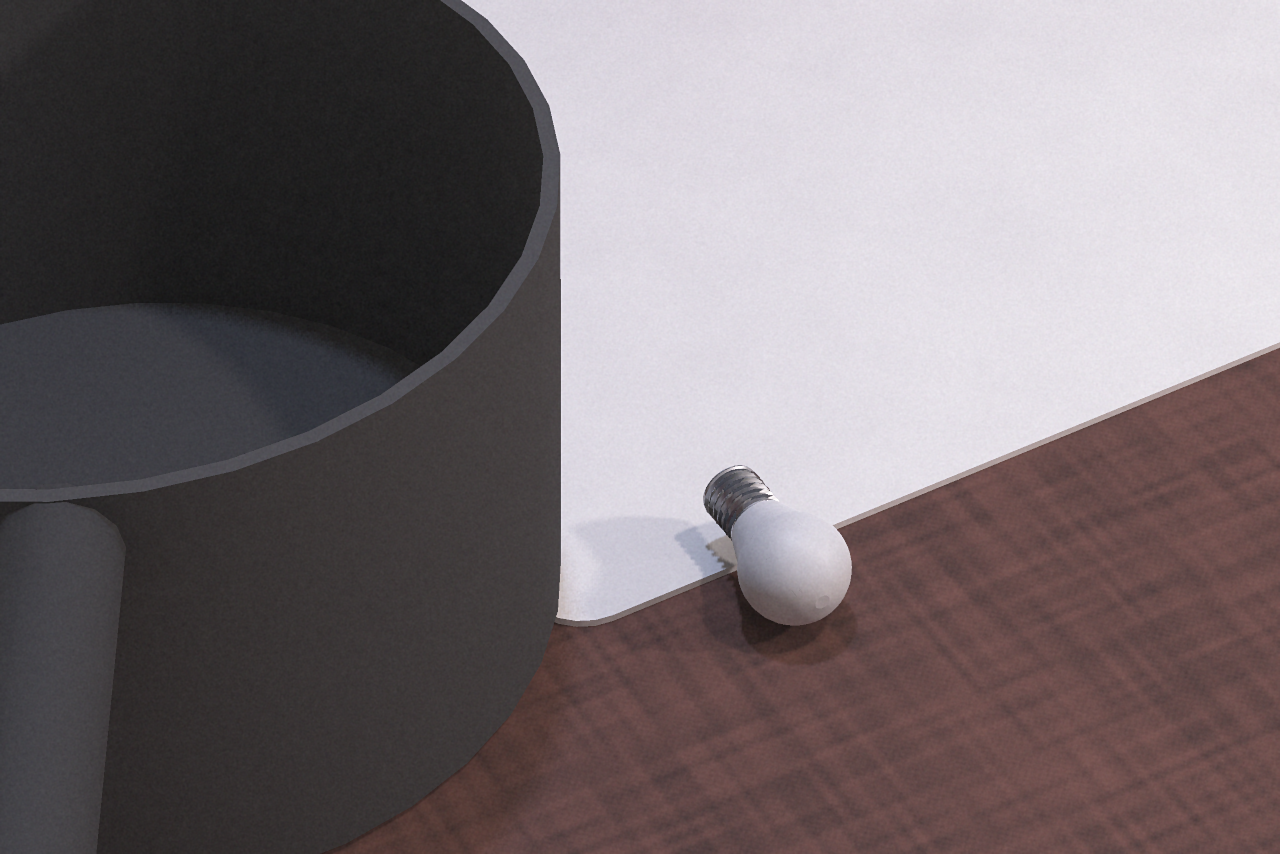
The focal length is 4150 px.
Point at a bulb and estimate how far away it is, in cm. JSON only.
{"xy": [779, 549], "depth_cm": 75.8}
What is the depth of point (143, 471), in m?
0.80
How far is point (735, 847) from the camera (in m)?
0.73
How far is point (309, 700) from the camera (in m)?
0.70
